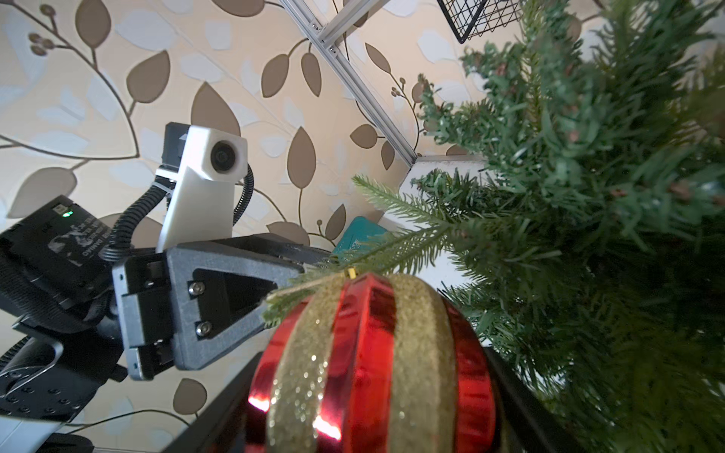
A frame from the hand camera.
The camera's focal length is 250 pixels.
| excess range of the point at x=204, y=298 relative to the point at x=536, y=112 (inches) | 2 |
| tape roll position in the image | No tape roll visible. |
